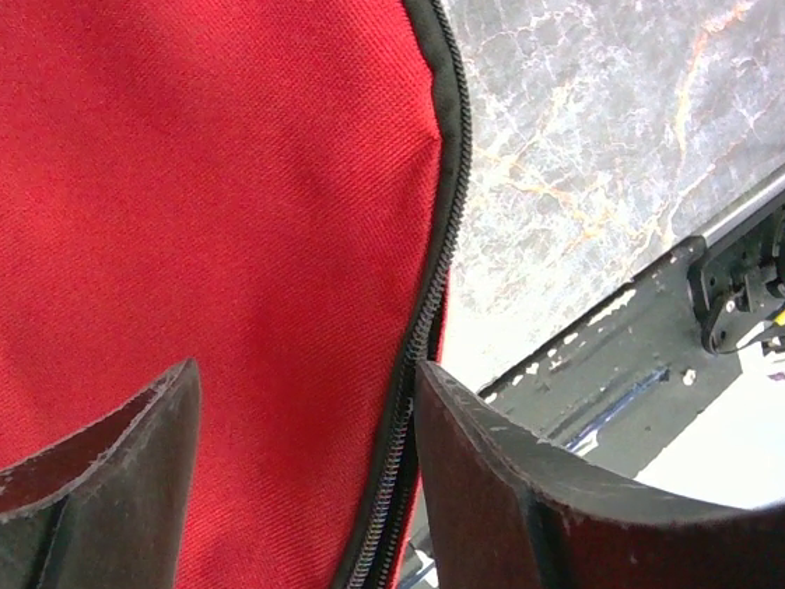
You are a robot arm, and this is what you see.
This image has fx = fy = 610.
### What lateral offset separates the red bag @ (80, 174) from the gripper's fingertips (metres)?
Just about 0.076 m to the left.

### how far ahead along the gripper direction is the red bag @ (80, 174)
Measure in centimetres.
Around 8.1 cm forward.

